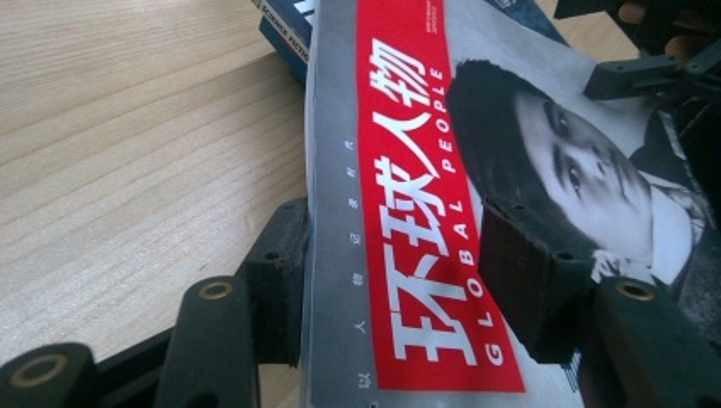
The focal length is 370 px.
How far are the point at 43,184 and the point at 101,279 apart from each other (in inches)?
1.63

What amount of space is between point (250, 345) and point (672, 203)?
264 millimetres

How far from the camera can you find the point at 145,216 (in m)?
0.145

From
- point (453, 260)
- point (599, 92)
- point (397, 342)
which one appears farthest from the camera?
point (599, 92)

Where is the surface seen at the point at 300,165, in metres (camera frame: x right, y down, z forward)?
(-0.030, -0.019, 0.184)

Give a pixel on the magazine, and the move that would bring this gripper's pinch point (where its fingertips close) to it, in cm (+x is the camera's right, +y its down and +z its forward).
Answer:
(408,128), offset (0.9, -3.7, 3.6)

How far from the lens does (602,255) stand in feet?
0.590

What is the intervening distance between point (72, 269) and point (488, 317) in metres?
0.141

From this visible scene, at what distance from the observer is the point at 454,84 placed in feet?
0.588

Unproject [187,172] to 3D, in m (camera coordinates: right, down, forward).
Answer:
(-0.074, -0.013, 0.158)

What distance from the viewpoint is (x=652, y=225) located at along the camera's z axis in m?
0.204

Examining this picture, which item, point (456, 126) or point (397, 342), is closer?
point (397, 342)

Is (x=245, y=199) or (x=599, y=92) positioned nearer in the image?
(x=245, y=199)

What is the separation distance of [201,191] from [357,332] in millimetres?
104

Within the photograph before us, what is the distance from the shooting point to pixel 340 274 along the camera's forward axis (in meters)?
0.093

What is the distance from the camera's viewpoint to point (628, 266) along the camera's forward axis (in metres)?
0.185

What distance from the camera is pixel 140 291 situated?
135 millimetres

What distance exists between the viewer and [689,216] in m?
0.220
